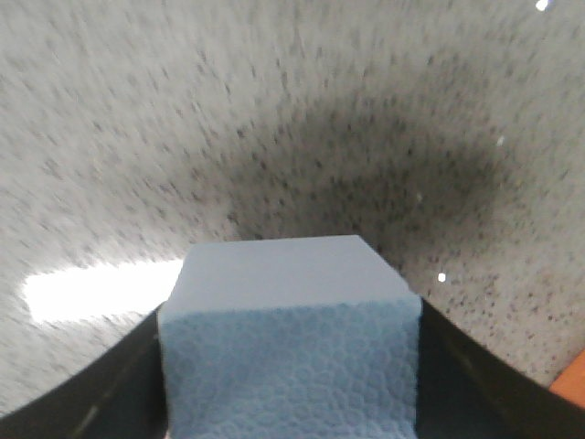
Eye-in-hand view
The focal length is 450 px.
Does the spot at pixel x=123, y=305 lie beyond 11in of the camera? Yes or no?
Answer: No
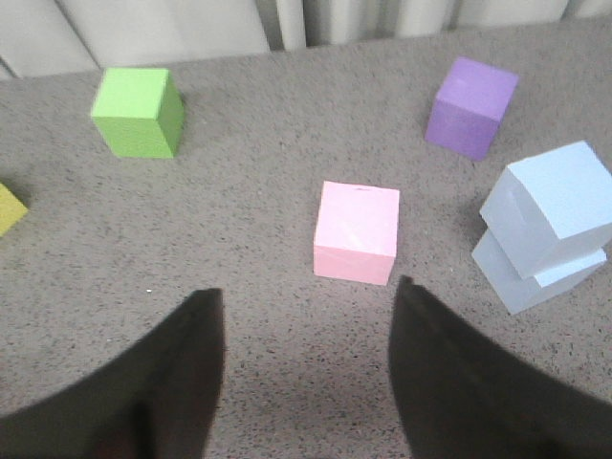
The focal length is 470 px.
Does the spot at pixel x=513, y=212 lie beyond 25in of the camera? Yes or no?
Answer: No
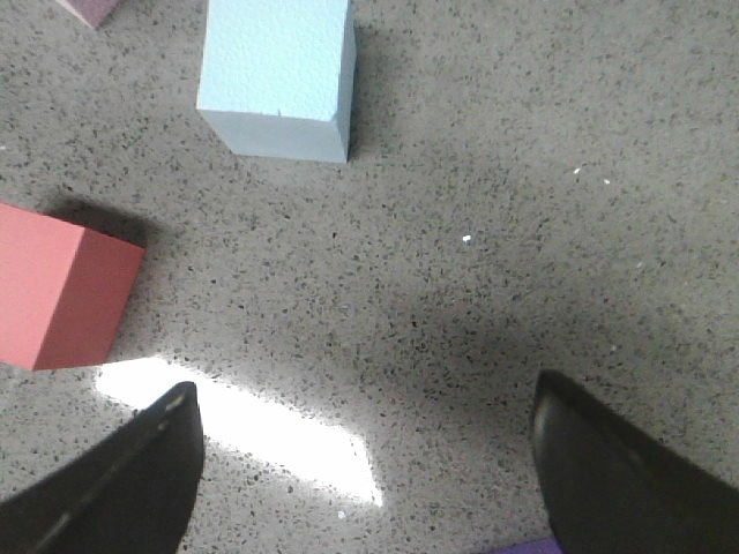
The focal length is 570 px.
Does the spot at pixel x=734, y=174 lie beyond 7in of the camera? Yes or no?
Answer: Yes
